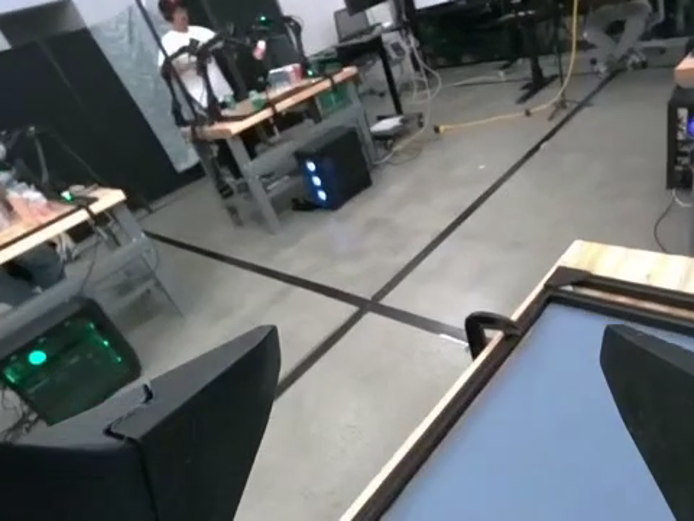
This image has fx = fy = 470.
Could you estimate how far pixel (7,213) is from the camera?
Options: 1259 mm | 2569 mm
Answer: 2569 mm
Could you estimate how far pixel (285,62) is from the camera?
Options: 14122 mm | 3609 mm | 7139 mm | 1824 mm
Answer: 3609 mm
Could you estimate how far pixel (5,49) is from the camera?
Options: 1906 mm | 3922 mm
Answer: 3922 mm
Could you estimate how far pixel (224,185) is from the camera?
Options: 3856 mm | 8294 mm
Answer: 3856 mm
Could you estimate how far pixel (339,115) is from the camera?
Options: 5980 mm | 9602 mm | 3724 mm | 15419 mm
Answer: 3724 mm
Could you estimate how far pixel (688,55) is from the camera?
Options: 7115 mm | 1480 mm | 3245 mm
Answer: 1480 mm
